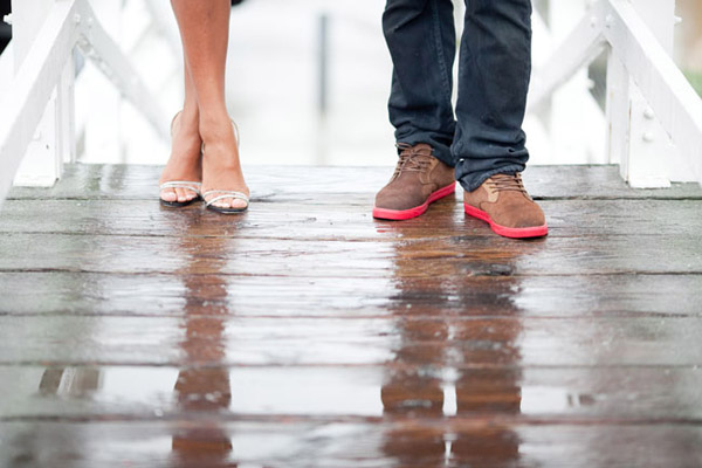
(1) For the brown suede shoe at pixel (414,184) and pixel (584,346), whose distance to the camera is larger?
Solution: brown suede shoe at pixel (414,184)
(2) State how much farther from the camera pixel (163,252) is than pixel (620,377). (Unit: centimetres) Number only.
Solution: 50
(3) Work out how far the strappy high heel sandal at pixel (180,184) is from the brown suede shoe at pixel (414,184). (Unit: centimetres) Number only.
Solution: 45
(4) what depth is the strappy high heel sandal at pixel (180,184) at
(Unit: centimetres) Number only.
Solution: 298
